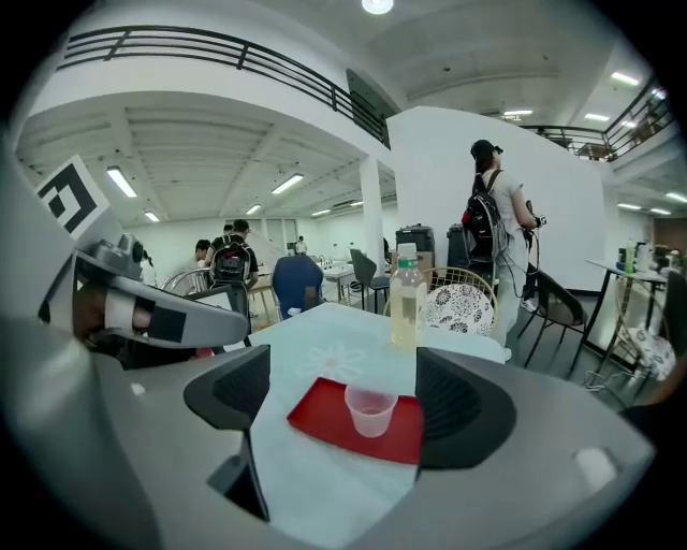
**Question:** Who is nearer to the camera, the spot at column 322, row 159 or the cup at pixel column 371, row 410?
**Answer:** the cup at pixel column 371, row 410

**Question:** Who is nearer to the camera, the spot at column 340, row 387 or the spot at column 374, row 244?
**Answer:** the spot at column 340, row 387

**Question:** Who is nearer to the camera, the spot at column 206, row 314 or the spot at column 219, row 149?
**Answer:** the spot at column 206, row 314

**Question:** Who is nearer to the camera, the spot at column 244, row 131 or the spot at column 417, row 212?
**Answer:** the spot at column 244, row 131

